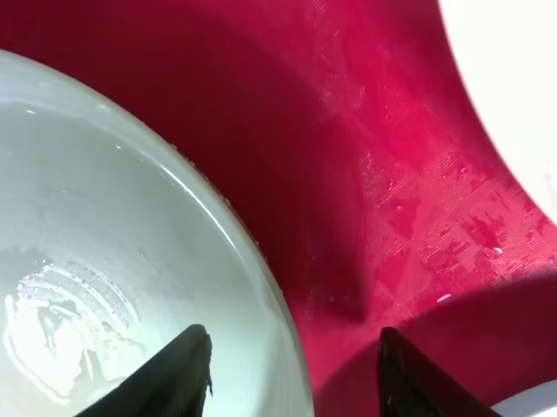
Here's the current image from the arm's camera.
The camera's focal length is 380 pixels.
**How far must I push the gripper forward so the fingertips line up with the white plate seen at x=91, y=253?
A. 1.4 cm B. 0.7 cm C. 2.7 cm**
C

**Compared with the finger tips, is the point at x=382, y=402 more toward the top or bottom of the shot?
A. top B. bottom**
B

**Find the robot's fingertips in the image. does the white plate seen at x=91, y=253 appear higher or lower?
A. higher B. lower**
A

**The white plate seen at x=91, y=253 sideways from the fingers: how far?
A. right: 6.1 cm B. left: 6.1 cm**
B

